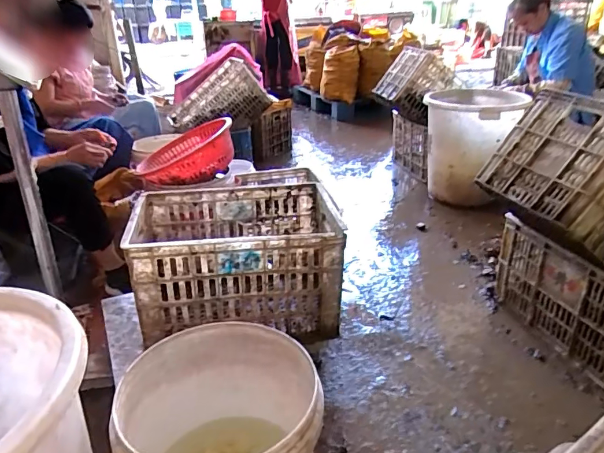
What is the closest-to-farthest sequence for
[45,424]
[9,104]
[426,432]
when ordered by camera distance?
[45,424]
[9,104]
[426,432]

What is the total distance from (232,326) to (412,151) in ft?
6.765

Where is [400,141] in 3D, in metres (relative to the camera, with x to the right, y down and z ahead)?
(0.564, -0.490, 2.614)

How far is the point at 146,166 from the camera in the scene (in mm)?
1776

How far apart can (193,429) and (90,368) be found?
0.392 meters

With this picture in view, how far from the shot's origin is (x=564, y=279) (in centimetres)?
123.5

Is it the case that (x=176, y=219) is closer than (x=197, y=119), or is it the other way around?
(x=176, y=219)

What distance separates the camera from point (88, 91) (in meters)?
2.464

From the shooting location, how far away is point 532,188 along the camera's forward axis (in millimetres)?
1075

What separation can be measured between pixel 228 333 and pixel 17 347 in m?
0.338

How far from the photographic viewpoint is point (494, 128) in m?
1.971

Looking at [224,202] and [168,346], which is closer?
[168,346]

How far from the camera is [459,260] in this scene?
1749mm

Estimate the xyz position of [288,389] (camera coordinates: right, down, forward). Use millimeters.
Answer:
(-26, 302, 841)

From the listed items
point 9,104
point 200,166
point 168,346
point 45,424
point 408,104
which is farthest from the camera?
point 408,104

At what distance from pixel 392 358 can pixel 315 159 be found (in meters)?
1.846

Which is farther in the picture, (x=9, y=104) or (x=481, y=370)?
(x=481, y=370)

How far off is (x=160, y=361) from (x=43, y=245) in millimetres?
437

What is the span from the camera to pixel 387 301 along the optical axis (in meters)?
1.519

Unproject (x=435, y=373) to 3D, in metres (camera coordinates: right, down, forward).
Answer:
(0.355, 0.391, 1.208)

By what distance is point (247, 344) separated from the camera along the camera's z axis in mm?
829

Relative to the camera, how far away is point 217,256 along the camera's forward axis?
1013 mm

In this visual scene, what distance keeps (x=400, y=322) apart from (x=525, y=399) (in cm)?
40.5
